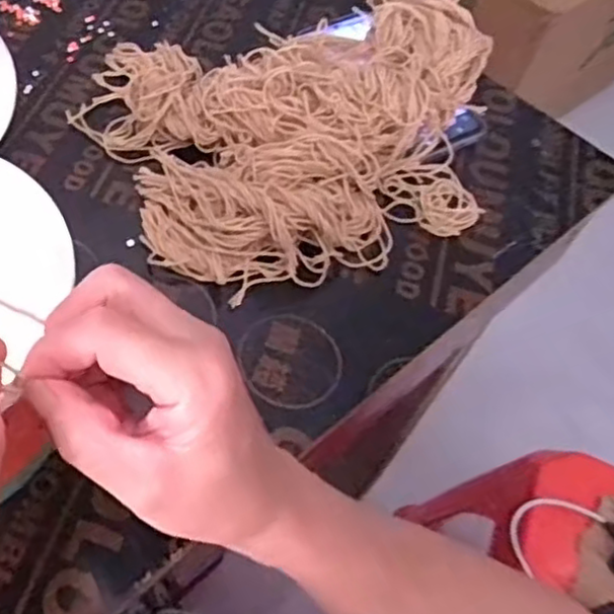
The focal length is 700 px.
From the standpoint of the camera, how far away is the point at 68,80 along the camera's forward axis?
0.537 meters

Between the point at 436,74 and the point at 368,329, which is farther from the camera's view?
the point at 436,74

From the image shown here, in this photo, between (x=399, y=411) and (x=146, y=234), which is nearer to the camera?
(x=146, y=234)

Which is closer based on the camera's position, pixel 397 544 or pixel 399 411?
pixel 397 544

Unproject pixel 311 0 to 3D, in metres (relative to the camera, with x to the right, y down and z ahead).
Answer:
(0.004, -0.291, 0.637)

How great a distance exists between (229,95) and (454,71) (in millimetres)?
174

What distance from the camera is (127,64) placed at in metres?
0.548

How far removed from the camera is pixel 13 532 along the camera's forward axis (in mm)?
358

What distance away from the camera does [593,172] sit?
570 mm

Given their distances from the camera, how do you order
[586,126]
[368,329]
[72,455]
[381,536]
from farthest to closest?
[586,126]
[368,329]
[381,536]
[72,455]

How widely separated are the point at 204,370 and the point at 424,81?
35.0 cm

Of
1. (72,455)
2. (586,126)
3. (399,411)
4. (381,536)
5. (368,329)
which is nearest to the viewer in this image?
(72,455)

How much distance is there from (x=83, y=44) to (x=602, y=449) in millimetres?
1736

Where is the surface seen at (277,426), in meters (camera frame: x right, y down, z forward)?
(-0.020, 0.067, 0.421)

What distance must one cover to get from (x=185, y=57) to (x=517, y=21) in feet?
3.431

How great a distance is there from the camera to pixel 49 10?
583 millimetres

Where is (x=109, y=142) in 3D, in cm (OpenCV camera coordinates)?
(-15.1, -12.7, 50.5)

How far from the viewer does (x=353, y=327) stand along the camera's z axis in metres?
0.465

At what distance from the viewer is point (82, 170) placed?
0.491 m

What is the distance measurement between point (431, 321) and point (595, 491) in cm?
46.4

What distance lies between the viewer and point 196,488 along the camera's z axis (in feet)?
0.853

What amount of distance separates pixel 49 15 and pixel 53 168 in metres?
0.194

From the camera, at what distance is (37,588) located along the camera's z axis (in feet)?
1.160
